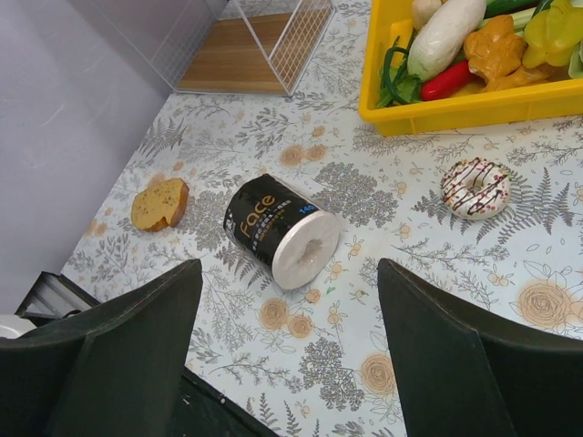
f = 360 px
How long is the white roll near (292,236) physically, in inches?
5.4 inches
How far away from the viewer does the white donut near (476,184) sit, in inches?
14.9 inches
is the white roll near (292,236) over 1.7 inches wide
Yes
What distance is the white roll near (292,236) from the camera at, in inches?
14.5 inches
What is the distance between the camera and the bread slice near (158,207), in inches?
23.3 inches
